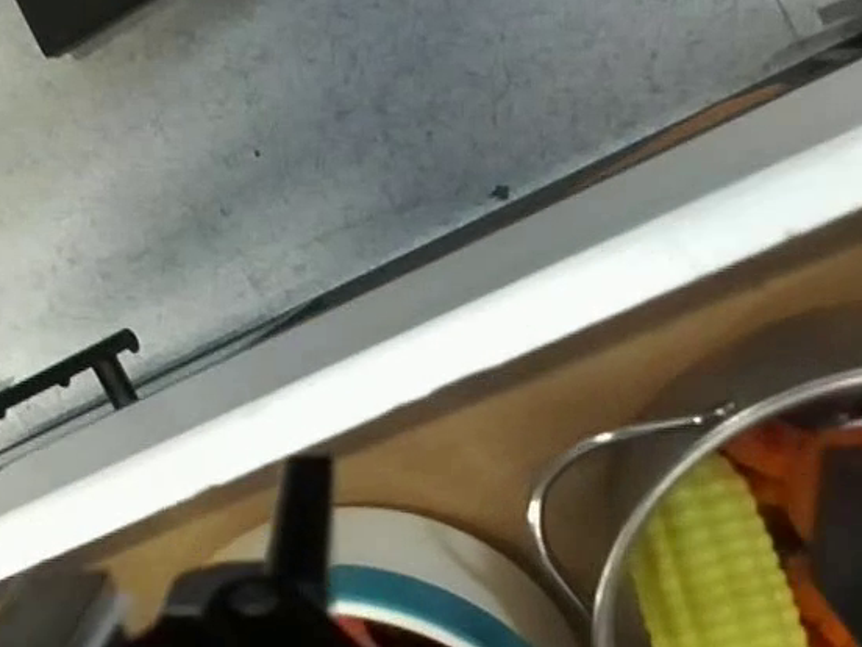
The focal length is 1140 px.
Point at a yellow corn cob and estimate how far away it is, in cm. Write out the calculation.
Position in the image: (709, 580)
Edges: (651, 645), (792, 599)
Apparent size = √((792 − 651)² + (645 − 599)²) = 148 px
Physical size ≈ 3.2 cm
Depth = focal length × physical size ÷ apparent size = 1140 × 3.2 ÷ 148 = 24.6 cm
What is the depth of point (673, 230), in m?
0.191
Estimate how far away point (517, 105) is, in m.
0.738
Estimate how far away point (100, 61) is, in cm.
79.9
